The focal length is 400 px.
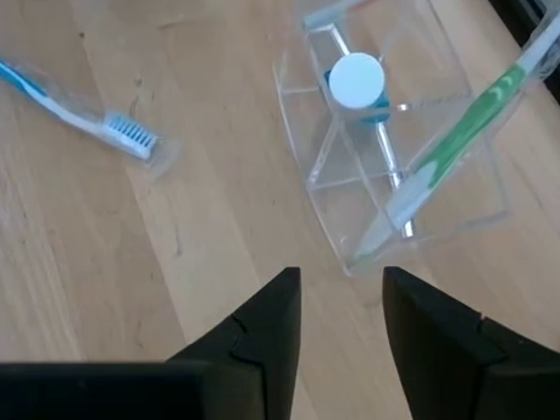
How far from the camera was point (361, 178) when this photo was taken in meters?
0.242

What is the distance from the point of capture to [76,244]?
212mm

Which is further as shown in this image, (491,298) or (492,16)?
(492,16)

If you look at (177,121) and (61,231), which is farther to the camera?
(177,121)

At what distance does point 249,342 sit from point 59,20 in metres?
0.274

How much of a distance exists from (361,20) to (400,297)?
25.4cm

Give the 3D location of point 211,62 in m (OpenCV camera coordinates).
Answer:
(-0.044, -0.095, 0.258)

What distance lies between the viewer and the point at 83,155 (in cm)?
22.9

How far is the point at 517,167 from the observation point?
25.7 cm

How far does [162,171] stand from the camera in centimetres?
23.0

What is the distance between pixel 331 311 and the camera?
0.214m

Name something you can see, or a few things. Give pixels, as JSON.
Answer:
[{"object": "clear holder", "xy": [400, 152]}]

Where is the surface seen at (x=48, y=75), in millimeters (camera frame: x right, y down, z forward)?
(-138, -81, 243)

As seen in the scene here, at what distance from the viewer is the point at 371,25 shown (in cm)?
28.4

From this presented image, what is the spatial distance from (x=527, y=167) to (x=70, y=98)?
0.295 meters

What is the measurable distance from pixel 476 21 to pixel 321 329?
26.1 cm

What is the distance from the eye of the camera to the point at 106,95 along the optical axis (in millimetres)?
243

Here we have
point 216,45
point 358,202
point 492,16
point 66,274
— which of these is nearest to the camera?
point 66,274
